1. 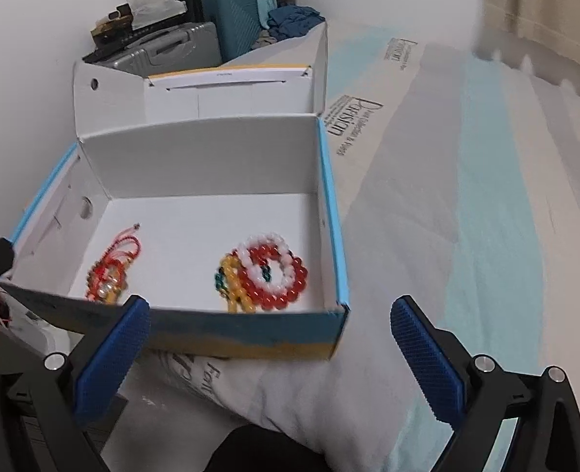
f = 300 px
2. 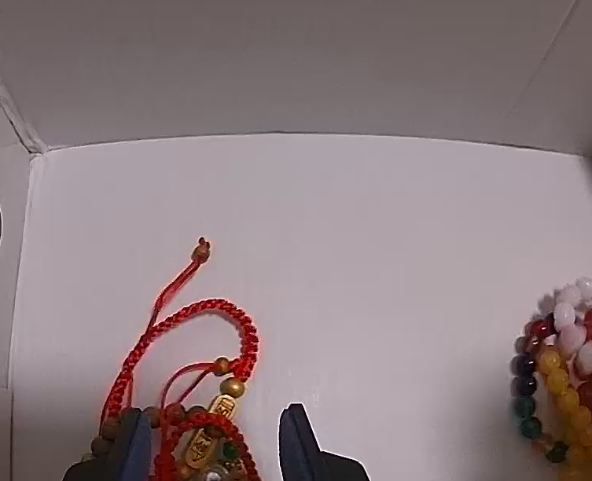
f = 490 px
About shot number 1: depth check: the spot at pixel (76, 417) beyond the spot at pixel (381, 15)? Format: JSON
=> {"estimate": false}
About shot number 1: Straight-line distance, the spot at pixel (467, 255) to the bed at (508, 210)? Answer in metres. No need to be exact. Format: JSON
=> {"estimate_m": 0.14}
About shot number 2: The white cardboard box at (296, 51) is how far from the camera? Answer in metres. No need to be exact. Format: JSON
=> {"estimate_m": 0.18}
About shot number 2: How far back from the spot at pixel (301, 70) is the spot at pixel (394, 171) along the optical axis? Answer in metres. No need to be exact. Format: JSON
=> {"estimate_m": 0.04}
